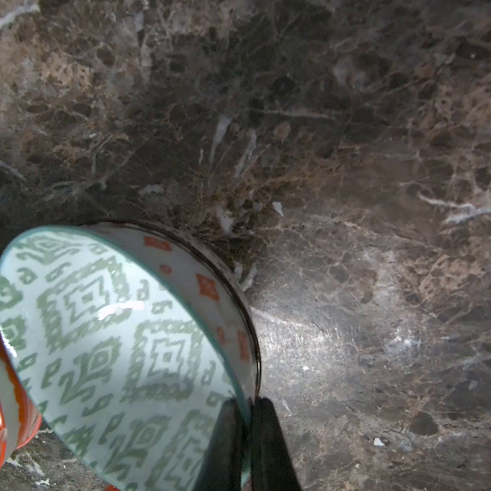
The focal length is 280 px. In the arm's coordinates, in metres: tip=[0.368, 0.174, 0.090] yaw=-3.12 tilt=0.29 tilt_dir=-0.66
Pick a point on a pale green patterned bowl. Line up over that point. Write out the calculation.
Pale green patterned bowl: pixel (126, 375)
Spot straight below the gripper: (274, 304)
Gap right in the picture ≈ -0.065 m
Gap up in the picture ≈ -0.018 m
Picture right, in the arm's axes = (cos(yaw), sin(yaw)) = (cos(-3.12), sin(-3.12)) = (-1.000, -0.022)
Picture up, in the arm's axes = (-sin(yaw), cos(yaw)) = (0.022, -1.000)
Move = gap right · picture right + gap up · picture up = -0.065 · (-1.000, -0.022) + (-0.018) · (0.022, -1.000) = (0.065, 0.019) m
New position = tip + move = (0.368, 0.174) + (0.065, 0.019) = (0.433, 0.193) m
Distance to move = √(0.065² + 0.019²) = 0.068 m
Already lined up (within 0.02 m)? 0.068 ≥ 0.02, so no
